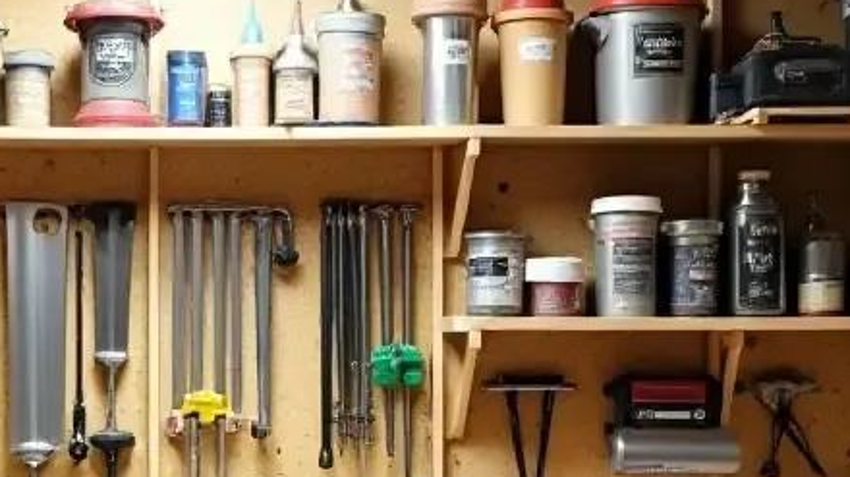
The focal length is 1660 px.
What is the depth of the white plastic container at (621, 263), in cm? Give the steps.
Edges: (625, 194), (625, 318)
Actual size ≈ 28.7 cm
Size in the image = 318 - 194 = 124 px
Depth = focal length × actual size / size in the image = 1660 × 28.7 / 124 = 384.2 cm
